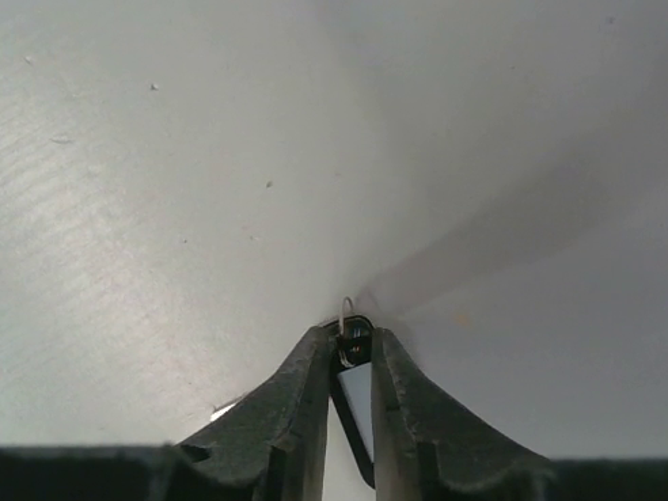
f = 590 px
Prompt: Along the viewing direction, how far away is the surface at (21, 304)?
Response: About 0.159m.

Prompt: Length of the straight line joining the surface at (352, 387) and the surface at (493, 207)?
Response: About 0.062m.

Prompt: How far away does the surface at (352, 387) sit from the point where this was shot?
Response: About 0.160m.

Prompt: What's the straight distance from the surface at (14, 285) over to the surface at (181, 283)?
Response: About 0.045m.

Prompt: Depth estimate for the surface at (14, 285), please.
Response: About 0.158m.

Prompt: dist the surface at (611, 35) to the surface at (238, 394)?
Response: About 0.136m.

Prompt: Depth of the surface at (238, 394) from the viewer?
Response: About 0.162m.

